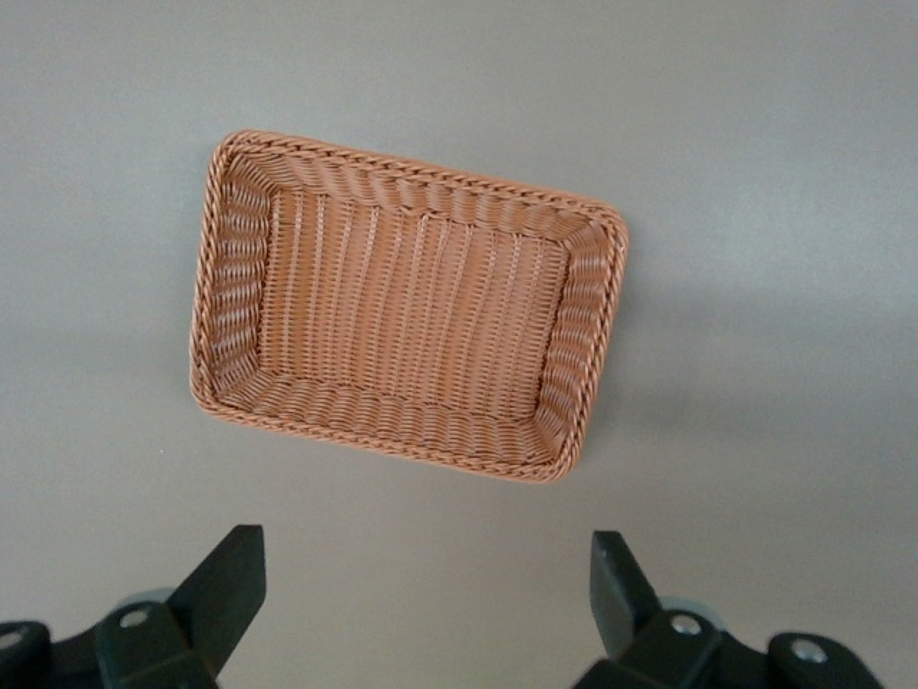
Centering the tool tip on the brown basket near [581, 345] calls for a sideways translation of 11.3 centimeters to the right.
In the gripper's camera frame, the direction toward the brown basket near [581, 345] is up.
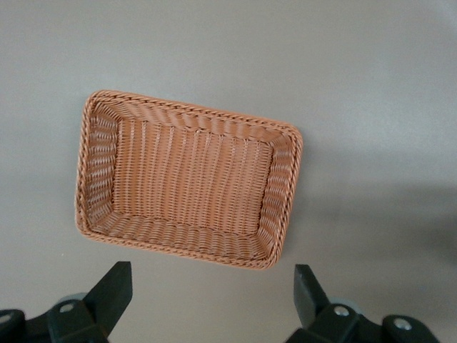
Centering the tool tip on the empty basket near [286, 192] calls for a sideways translation of 10.0 centimeters to the right.
